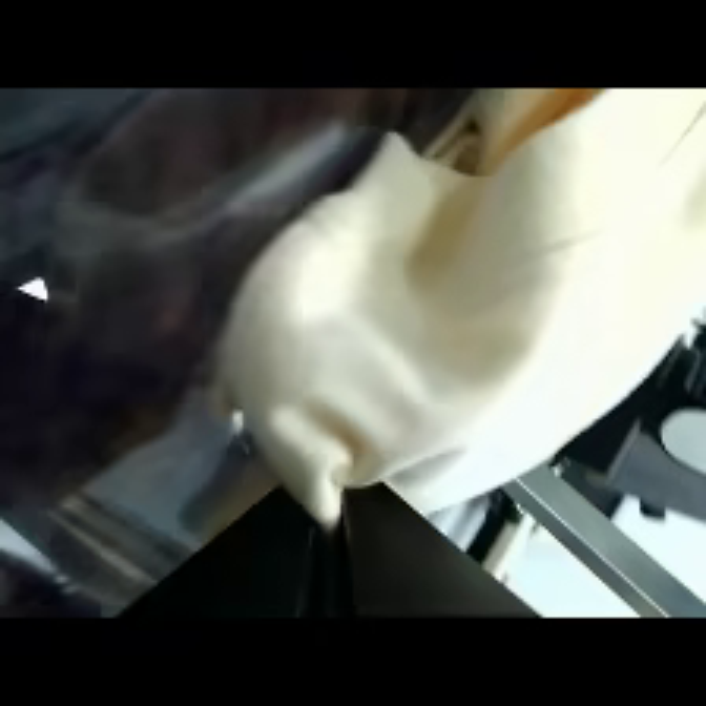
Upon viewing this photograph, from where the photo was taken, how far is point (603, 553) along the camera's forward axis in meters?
0.45

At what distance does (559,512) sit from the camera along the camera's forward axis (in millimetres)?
464

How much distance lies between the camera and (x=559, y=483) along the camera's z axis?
48.4cm

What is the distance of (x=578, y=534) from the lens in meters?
0.46

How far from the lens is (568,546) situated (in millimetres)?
461

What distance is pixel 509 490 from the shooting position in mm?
483

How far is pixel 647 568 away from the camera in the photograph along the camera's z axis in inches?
17.67

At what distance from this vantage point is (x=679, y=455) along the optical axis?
574 mm
